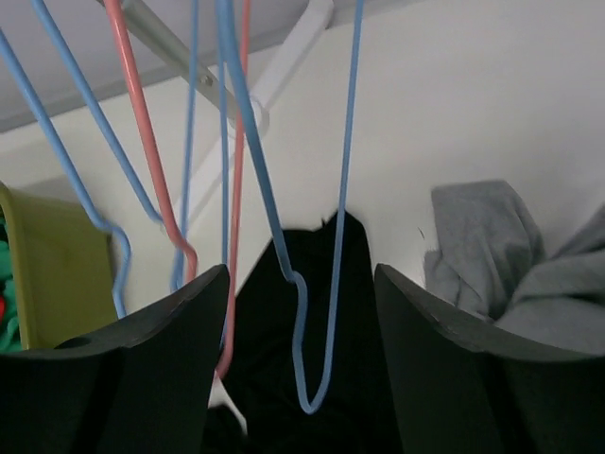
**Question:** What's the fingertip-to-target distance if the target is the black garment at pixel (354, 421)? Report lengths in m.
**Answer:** 0.338 m

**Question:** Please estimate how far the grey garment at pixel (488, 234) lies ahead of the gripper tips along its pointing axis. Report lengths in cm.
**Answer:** 17.3 cm

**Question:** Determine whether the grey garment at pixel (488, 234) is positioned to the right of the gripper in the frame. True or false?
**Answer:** true

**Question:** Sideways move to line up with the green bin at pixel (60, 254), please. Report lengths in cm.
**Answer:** left: 28.9 cm

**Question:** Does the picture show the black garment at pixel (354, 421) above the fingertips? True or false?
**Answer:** false

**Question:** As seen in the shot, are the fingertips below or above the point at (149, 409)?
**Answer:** above

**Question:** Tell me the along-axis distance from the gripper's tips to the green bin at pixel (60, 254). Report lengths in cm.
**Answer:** 17.3 cm

